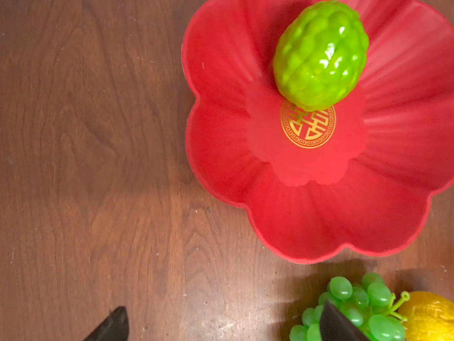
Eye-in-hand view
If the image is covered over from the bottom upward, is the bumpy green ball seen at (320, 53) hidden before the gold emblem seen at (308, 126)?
no

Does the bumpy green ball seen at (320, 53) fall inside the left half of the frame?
no

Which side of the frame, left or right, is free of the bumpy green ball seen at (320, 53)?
left

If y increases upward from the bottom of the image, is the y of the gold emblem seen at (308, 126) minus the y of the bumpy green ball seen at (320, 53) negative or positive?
negative

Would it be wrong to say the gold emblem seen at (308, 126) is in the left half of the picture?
yes

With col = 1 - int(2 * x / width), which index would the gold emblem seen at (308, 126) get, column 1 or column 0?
column 0

